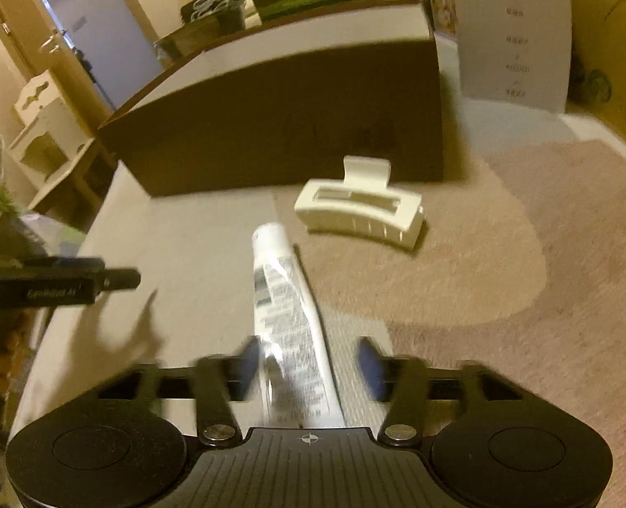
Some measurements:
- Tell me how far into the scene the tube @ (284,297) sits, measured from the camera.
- Depth: 15.6 centimeters.
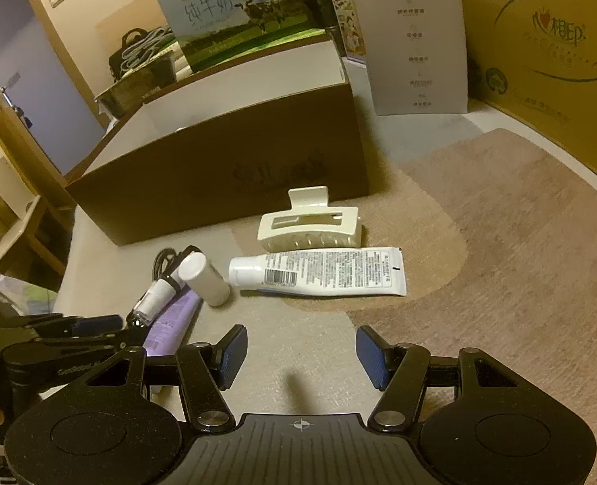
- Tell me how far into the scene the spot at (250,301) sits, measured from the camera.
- Depth: 24.9 centimeters.
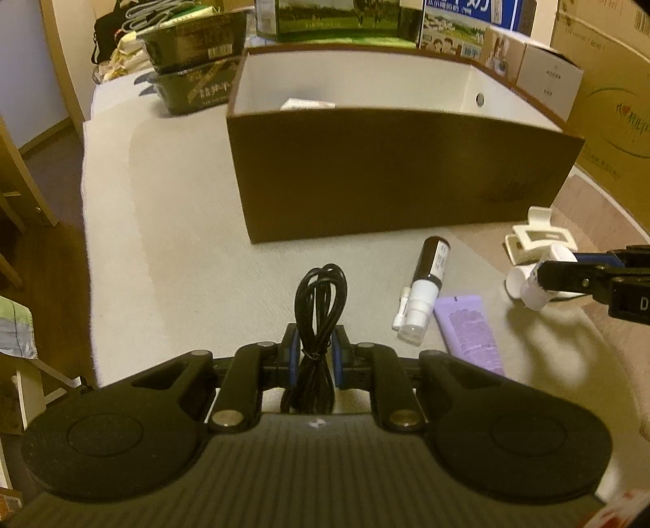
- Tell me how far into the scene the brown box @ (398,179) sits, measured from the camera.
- Depth: 22.2 centimeters.
